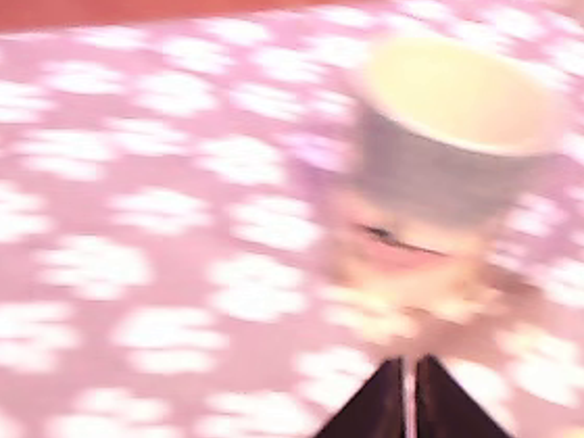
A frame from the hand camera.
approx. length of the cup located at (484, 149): 0.107 m.
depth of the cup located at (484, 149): 0.316 m.
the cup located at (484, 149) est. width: 0.061 m.
